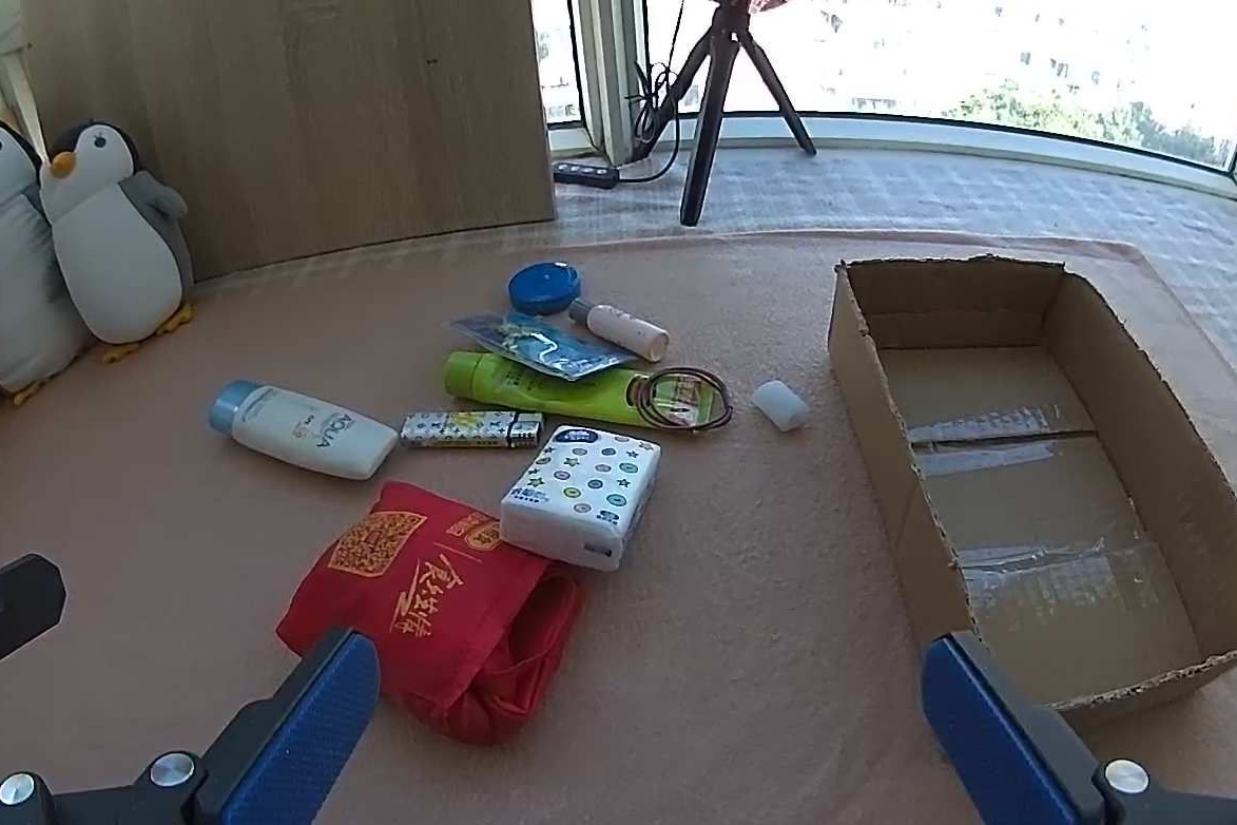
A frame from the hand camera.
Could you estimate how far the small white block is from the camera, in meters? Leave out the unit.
0.353
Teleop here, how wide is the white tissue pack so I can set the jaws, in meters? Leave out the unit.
0.056
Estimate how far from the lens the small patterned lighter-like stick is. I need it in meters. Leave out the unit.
0.356
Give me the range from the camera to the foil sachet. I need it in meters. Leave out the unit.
0.386
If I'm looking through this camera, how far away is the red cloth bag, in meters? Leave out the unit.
0.241
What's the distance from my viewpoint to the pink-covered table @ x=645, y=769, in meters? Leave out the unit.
0.239
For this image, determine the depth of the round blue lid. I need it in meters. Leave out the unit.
0.433
